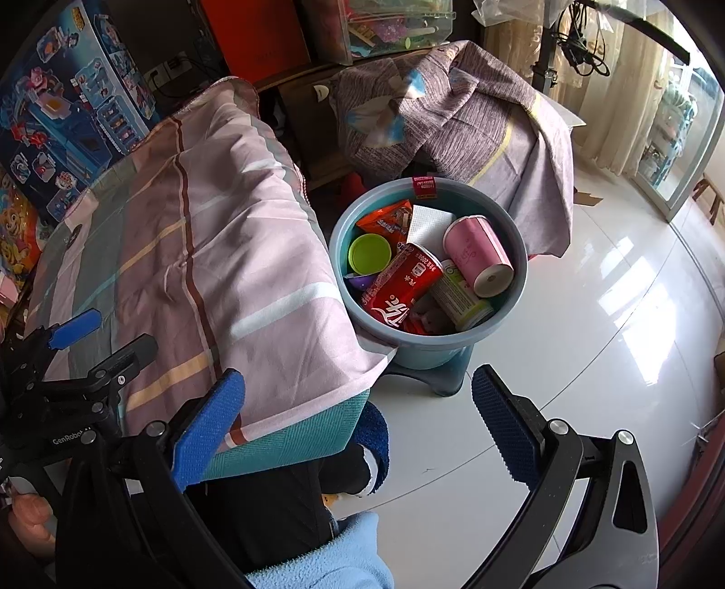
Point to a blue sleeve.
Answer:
[326,557]

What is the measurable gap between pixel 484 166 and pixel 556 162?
0.186 metres

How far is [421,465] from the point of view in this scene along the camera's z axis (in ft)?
1.819

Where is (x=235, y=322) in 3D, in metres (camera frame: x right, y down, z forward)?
(-0.102, 0.025, 0.216)

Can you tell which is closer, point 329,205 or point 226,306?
point 226,306

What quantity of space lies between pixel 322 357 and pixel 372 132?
32.8 centimetres

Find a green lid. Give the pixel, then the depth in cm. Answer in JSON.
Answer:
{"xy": [369, 254], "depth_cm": 35.8}

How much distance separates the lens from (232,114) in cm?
36.8

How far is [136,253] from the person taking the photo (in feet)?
1.013

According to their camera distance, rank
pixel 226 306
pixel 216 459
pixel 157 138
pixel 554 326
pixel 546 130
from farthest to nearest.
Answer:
1. pixel 554 326
2. pixel 157 138
3. pixel 546 130
4. pixel 226 306
5. pixel 216 459

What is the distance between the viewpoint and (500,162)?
37.5cm

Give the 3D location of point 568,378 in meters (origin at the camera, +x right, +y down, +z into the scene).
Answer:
(0.580, 0.236, 0.579)

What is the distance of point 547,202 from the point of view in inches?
18.44

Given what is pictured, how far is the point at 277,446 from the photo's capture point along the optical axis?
179mm

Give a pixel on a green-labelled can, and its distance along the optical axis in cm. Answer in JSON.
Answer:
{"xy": [458, 299], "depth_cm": 31.8}

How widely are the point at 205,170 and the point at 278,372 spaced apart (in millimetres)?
335

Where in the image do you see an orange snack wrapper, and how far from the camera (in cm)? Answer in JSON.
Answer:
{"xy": [385, 220], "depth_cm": 34.8}

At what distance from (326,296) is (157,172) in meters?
0.466

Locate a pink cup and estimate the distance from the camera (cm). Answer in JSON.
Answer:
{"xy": [476, 254], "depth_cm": 29.1}

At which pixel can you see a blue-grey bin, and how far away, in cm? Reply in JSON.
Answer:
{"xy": [517, 254], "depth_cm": 29.0}

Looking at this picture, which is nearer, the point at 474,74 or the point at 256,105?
the point at 474,74

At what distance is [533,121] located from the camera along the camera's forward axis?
34.3 centimetres

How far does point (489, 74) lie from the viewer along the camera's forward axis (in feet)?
1.165
